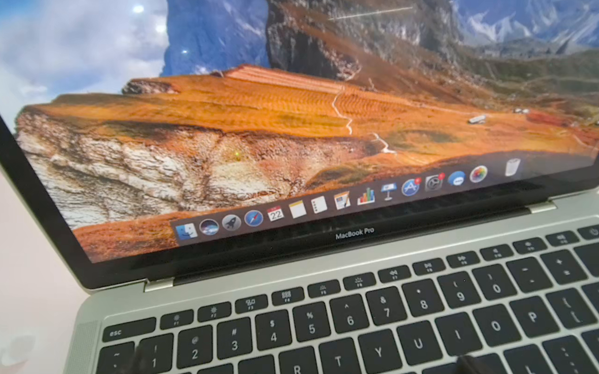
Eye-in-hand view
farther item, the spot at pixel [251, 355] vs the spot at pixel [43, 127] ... spot at pixel [251, 355]
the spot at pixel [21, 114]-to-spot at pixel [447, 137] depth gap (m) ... 0.034
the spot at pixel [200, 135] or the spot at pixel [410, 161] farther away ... spot at pixel [410, 161]
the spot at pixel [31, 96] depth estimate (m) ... 0.120
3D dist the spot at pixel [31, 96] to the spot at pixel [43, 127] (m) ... 0.012
